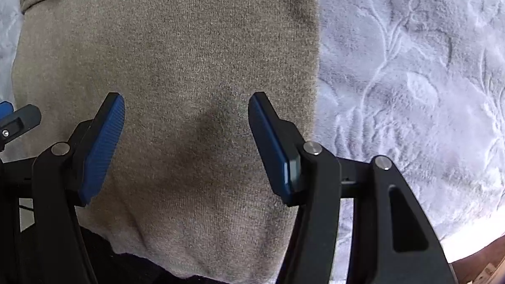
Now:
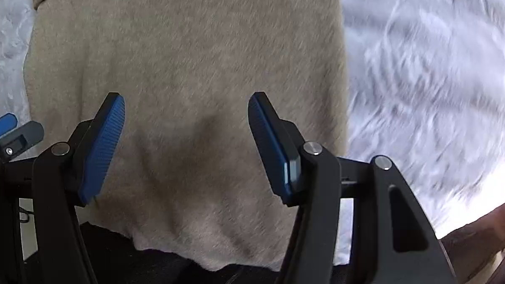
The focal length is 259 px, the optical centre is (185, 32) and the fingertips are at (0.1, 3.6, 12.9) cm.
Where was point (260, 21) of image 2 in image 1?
[229, 69]
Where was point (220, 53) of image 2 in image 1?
[185, 100]
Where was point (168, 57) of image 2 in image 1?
[137, 94]
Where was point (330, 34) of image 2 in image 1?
[300, 96]
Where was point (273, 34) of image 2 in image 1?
[240, 88]
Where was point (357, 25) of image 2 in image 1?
[334, 85]
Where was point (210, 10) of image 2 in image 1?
[181, 49]
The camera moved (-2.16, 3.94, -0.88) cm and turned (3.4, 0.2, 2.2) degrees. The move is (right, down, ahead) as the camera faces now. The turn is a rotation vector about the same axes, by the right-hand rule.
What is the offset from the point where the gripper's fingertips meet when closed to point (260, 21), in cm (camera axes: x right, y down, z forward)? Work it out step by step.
Match in image 1: (229, 69)
Lens distortion: small
Corrected for the turn = (229, 69) rotated by (-3.4, -0.2, -2.2) degrees = (230, 83)
Parallax in y = 83 - 21 = 62 px
Pixels from centre = 83 - 32 = 51 px
Depth = (focal length × move down - pixels from centre × move ahead) / parallax = (259 × 3.94 - 51 × (-0.88)) / 62 = (1020.46 - (-44.88)) / 62 = 1065.34 / 62 = 17.2 cm
Right of the camera ≈ 5.1 cm
Down from the camera ≈ -0.8 cm
Offset = (right, down, depth) - fingertips = (5.1, -0.8, 17.2) - (0.1, 3.6, 12.9) = (5.0, -4.4, 4.3) cm
Would the fingertips close on that exact spot? no
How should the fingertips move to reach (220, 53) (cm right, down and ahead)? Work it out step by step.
Match in image 1: (185, 100)
Lens distortion: small
Corrected for the turn = (185, 100) rotated by (-3.4, -0.2, -2.2) degrees = (187, 117)
Parallax in y = 117 - 53 = 64 px
Pixels from centre = 117 - 32 = 85 px
Depth = (focal length × move down - pixels from centre × move ahead) / parallax = (259 × 3.94 - 85 × (-0.88)) / 64 = (1020.46 - (-74.8)) / 64 = 1095.26 / 64 = 17.1 cm
Right of the camera = (x - centre x) × depth / focal length = (220 - 185) × 17.1 / 259 = 2.3 cm
Down from the camera = (y - centre y) × depth / focal length = (53 - 32) × 17.1 / 259 = 1.4 cm
Offset = (right, down, depth) - fingertips = (2.3, 1.4, 17.1) - (0.1, 3.6, 12.9) = (2.2, -2.2, 4.2) cm
Would the fingertips close on that exact spot? no
